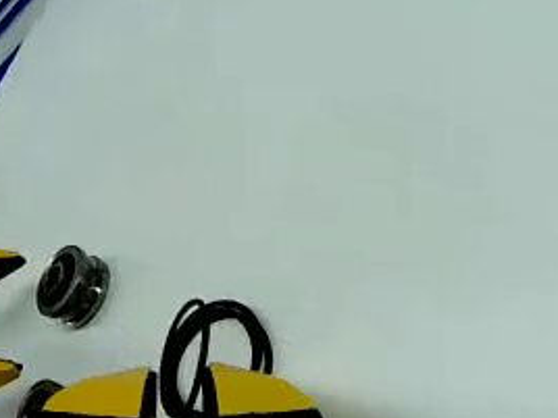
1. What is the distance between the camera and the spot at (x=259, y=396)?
Close to 10.0 centimeters.
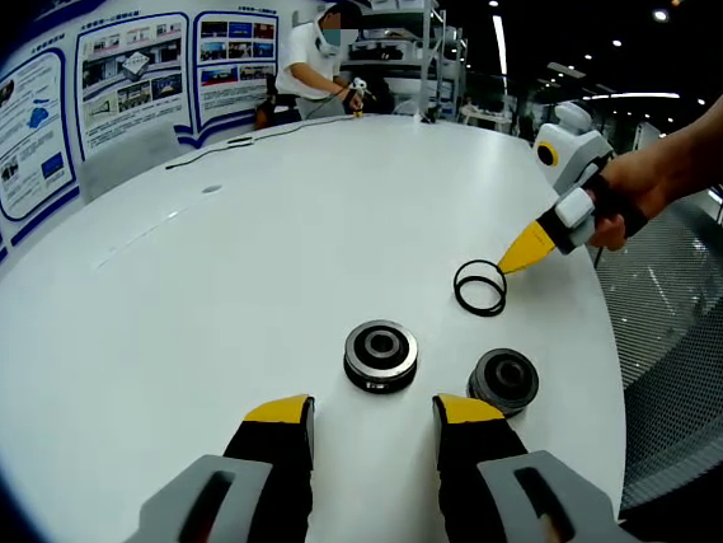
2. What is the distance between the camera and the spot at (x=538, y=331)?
Close to 17.5 centimeters.
